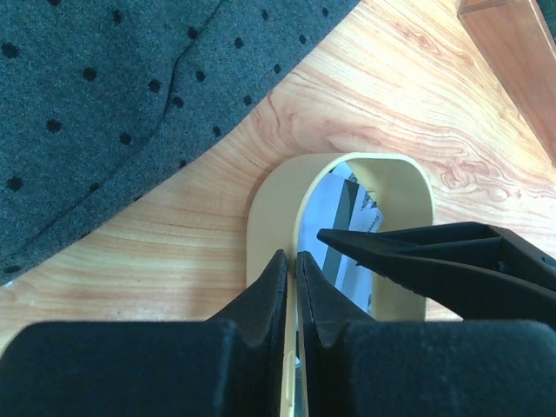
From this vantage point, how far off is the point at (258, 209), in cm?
roughly 17.3 cm
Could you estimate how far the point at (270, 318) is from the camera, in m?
roughly 0.082 m
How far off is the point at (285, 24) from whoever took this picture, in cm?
roughly 17.1 cm
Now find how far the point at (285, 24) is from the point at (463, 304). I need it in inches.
roughly 5.5 in
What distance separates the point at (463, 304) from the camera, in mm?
roughly 121 mm
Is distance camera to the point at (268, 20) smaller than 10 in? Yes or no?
yes
